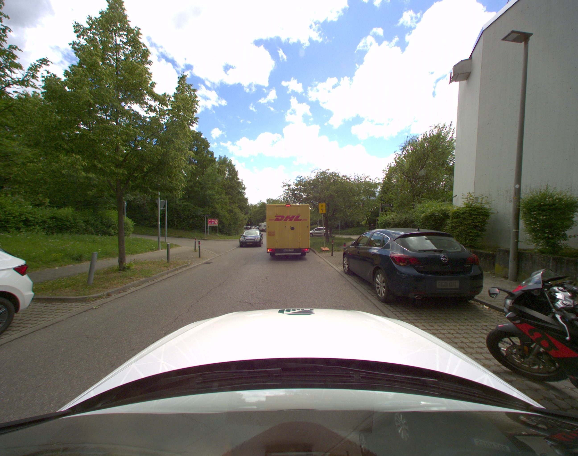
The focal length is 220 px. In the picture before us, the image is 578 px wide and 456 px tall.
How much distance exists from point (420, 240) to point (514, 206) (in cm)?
256

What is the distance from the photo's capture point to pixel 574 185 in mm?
5561

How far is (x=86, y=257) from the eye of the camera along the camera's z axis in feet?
27.9

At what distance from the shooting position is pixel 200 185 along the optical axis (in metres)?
26.2

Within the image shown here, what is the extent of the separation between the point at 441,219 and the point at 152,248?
14838 millimetres

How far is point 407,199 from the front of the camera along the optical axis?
1462 centimetres

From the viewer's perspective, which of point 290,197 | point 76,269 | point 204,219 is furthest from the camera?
point 204,219

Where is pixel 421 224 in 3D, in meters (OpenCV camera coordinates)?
(5.58, -0.09, 9.42)

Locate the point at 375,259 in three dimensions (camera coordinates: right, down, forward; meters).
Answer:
(1.75, 0.68, 4.58)

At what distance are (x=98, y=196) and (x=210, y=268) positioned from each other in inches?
171

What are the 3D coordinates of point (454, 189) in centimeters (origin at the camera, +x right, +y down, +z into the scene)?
(810, -186, 1085)

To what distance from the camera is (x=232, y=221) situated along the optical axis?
29.0 meters

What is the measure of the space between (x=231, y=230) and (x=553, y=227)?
93.1ft

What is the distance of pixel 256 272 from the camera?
24.3 feet

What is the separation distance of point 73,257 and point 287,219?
845 centimetres

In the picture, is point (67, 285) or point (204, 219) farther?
point (204, 219)

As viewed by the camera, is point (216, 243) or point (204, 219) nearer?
point (216, 243)

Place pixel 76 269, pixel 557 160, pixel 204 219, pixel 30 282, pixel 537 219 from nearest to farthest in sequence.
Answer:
pixel 30 282 → pixel 537 219 → pixel 557 160 → pixel 76 269 → pixel 204 219

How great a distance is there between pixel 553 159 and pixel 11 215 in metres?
19.1

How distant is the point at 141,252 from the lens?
1156 centimetres

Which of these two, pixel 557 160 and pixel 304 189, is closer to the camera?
pixel 557 160

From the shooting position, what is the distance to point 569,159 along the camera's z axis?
5.64 meters

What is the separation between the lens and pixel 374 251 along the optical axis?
4.66m
